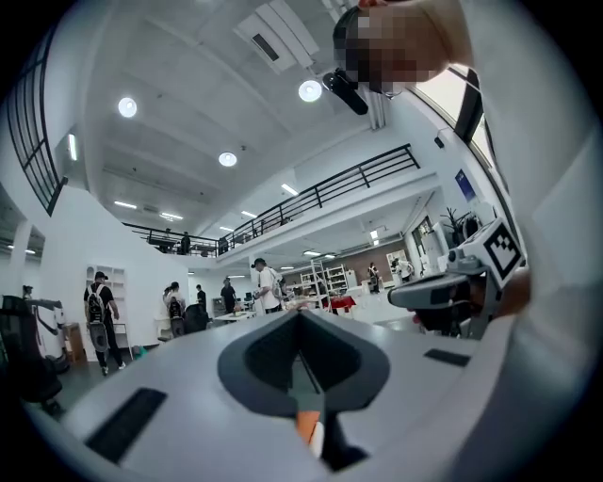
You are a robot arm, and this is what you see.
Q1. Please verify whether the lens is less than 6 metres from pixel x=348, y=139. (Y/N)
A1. Y

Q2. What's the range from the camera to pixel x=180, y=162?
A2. ~409.8 centimetres

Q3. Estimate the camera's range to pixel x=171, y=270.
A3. ~300.8 centimetres

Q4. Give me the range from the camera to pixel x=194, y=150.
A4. ~390.1 centimetres

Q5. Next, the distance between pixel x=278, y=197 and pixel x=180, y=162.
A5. ~472.4 centimetres

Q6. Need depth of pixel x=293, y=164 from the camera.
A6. ~441.1 centimetres

